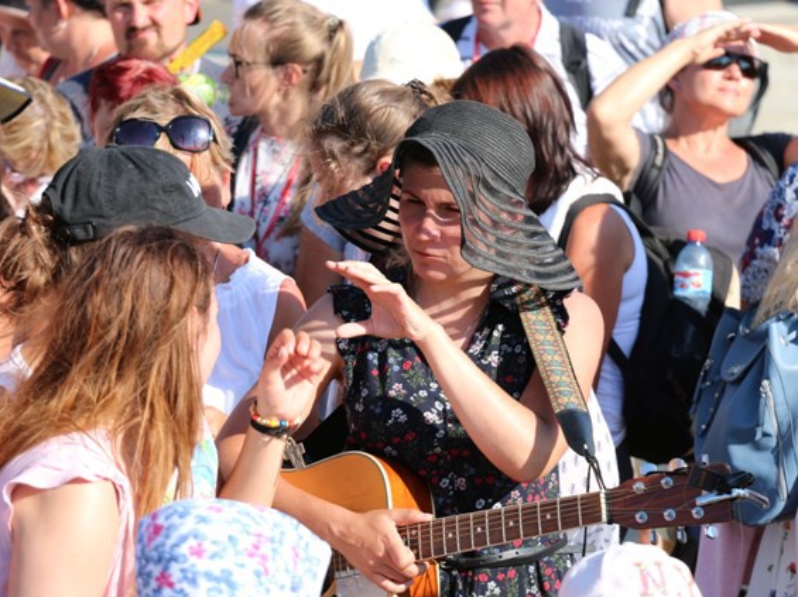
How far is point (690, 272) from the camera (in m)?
9.773
